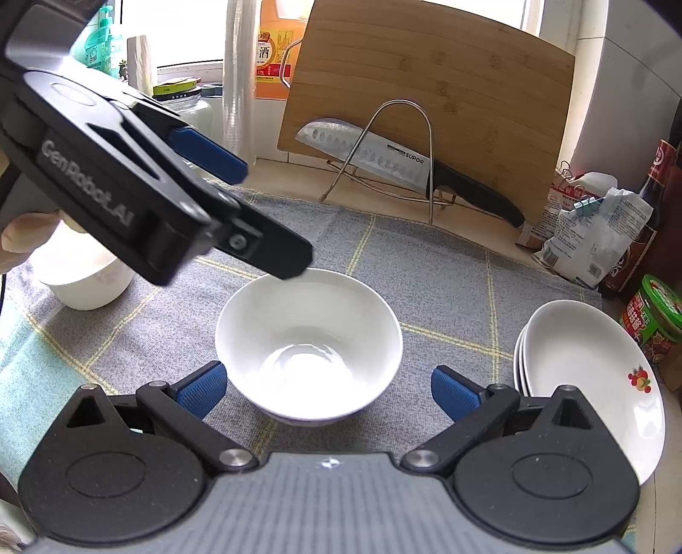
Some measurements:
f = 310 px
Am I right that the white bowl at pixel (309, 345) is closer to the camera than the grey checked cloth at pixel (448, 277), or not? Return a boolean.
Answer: true
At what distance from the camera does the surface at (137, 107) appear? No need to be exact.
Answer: about 117 mm
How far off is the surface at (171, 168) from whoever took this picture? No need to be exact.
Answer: about 73 mm
